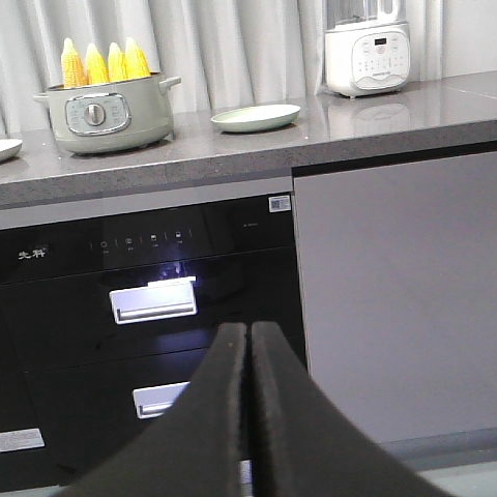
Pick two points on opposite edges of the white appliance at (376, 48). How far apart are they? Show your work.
True size ≈ 21.5 cm
Edge pixels: (325, 48), (409, 48)
Size in the image = 409 - 325 = 84 px
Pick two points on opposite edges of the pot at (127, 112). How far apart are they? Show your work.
True size ≈ 23.5 cm
Edge pixels: (52, 122), (170, 107)
Size in the image = √((170 - 52)² + (122 - 107)²) = 119 px
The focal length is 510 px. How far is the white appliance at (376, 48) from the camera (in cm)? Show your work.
Depth = focal length · true size / size in the image = 510 · 21.5 / 84 = 130.5 cm
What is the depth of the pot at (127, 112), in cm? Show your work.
Depth = focal length · true size / size in the image = 510 · 23.5 / 119 = 100.7 cm
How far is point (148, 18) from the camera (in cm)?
142.0
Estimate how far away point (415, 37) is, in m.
1.45
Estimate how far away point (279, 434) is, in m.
0.07
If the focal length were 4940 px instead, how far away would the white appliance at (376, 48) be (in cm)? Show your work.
Depth = focal length · true size / size in the image = 4940 · 21.5 / 84 = 1264.4 cm
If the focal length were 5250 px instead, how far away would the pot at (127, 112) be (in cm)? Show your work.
Depth = focal length · true size / size in the image = 5250 · 23.5 / 119 = 1036.8 cm
